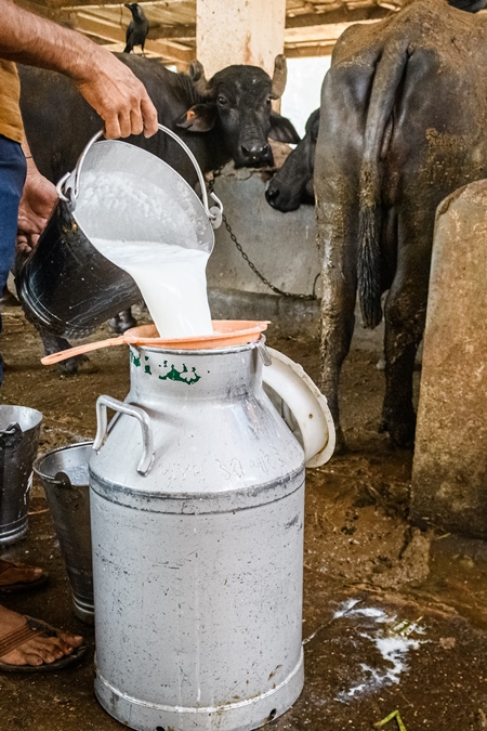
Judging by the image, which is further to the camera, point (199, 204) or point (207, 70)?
point (207, 70)

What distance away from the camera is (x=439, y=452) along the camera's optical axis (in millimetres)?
2748

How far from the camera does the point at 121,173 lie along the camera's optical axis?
2078 millimetres

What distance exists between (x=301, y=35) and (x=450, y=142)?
36.0 feet

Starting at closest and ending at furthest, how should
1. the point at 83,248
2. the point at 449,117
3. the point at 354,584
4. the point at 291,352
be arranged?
the point at 83,248, the point at 354,584, the point at 449,117, the point at 291,352

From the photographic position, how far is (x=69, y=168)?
18.5 ft

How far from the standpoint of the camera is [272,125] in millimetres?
6902

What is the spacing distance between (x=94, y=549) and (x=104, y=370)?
3.31 metres

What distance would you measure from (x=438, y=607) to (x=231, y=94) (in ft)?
16.6

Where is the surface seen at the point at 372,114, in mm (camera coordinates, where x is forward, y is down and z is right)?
(3326, -1079, 556)

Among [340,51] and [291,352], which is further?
[291,352]

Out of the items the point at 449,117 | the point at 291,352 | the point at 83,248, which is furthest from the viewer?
the point at 291,352

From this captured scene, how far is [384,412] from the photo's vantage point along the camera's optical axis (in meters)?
3.73

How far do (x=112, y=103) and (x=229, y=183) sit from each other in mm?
4480

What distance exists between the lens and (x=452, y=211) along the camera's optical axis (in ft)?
8.57

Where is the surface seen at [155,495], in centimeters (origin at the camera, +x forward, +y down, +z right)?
(167, 28, -19)

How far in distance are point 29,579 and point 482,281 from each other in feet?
5.71

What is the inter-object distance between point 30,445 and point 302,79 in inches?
719

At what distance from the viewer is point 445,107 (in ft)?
10.9

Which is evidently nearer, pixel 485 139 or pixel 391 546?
pixel 391 546

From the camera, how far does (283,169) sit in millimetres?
5793

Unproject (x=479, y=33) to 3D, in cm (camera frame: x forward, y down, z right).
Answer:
(345, -148, 105)

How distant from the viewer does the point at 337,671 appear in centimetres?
203
